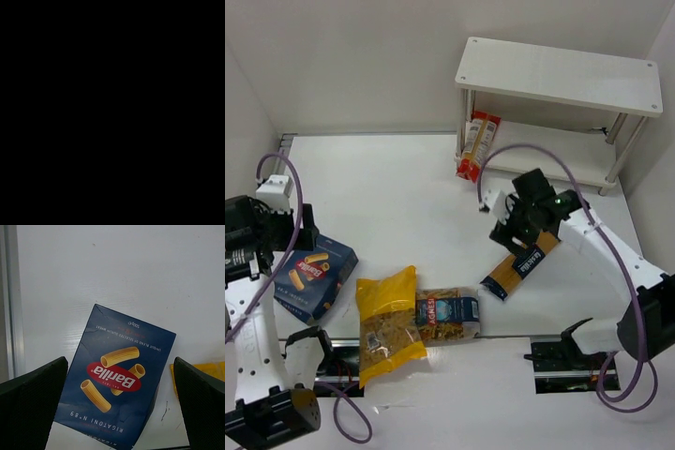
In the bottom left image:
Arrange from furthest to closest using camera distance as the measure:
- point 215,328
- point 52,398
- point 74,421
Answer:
point 215,328, point 74,421, point 52,398

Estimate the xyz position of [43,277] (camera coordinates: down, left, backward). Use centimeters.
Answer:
(-11.9, 13.6, -37.5)

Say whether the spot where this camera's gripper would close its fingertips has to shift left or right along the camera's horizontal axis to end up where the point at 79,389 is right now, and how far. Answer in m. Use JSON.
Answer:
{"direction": "left", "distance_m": 0.055}

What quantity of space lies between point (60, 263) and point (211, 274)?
30.3 cm

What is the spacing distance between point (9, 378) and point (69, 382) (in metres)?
0.163

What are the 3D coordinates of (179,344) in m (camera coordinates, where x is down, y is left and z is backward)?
(0.014, -0.131, -0.352)

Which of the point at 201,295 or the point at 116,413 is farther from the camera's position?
the point at 201,295

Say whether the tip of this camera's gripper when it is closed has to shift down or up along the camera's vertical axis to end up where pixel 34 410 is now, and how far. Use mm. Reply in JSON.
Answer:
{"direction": "down", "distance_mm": 21}

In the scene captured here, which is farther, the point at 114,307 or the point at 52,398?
the point at 114,307

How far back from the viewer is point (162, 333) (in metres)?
0.281

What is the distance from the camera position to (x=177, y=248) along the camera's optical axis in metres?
0.362

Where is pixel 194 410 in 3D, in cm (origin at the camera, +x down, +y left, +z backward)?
(4.0, -4.5, -9.7)

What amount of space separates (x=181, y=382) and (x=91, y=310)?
0.275 m

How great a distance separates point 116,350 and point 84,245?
232mm

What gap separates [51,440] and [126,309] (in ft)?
0.955

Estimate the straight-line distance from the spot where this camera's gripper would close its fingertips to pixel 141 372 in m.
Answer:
0.142

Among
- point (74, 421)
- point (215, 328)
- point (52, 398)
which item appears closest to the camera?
point (52, 398)

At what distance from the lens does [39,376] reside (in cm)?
10.7

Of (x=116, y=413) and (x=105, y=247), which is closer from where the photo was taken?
(x=116, y=413)

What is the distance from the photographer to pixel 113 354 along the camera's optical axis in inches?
11.11

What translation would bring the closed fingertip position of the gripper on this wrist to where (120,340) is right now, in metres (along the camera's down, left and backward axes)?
(-0.014, -0.007, -0.133)

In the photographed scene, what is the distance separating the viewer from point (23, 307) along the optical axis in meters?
0.374

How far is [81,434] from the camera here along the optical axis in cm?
35.5

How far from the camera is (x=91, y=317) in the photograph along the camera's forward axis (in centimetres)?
28.8

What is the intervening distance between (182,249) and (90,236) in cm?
18.7

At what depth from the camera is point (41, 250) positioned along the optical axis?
378mm

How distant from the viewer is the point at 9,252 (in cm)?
38.6
